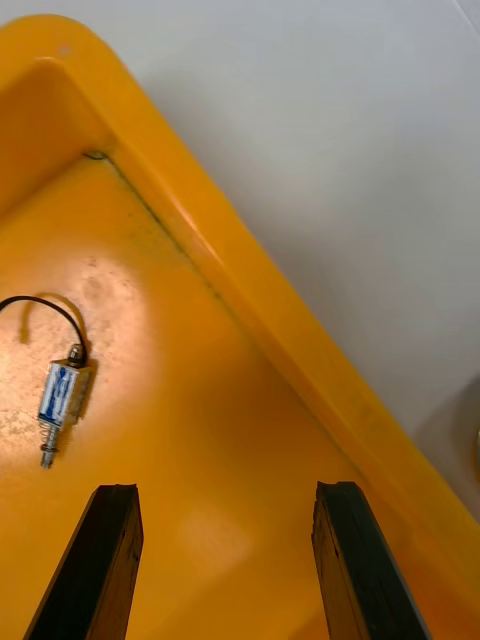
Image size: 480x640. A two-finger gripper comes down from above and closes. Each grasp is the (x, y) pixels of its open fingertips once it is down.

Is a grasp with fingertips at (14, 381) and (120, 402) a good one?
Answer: Yes

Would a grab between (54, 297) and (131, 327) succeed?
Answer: No

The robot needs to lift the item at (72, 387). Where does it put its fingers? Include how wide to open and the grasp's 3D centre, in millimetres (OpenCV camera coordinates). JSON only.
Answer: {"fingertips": [[24, 390], [103, 412]], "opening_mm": 40, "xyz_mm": [-83, 46, 196]}

